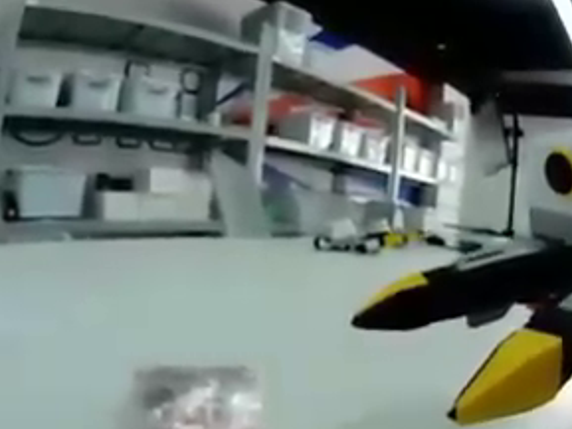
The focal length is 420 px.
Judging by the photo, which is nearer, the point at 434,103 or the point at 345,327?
the point at 345,327

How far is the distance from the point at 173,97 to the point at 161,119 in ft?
0.757

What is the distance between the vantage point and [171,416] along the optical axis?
0.579ft

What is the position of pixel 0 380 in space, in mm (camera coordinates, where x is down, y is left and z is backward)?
(95, 182, -205)

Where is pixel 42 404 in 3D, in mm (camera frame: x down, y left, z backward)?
(100, 138, -189)

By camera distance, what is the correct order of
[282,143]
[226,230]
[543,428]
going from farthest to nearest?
[282,143] → [226,230] → [543,428]

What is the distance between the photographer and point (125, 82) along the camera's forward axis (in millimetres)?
2283

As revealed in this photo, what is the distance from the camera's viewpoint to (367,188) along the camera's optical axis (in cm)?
412.3

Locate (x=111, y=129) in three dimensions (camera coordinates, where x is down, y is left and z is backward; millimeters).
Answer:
(-585, 1107, -2517)

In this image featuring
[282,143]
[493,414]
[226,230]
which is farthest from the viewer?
[282,143]

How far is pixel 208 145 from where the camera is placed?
3102 mm

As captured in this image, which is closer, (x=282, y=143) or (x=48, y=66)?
(x=48, y=66)

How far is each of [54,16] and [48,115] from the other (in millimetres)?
595

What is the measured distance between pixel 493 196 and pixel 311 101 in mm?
2583

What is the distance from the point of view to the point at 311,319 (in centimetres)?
42.3

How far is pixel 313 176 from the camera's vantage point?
3794 mm

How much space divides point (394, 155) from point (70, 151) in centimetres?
264.5

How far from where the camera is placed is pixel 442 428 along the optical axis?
8.23 inches

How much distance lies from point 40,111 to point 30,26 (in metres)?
0.635

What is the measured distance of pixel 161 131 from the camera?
260.7 cm

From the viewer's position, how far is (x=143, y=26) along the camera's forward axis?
2180 mm

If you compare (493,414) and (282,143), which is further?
(282,143)

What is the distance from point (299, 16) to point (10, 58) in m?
1.948
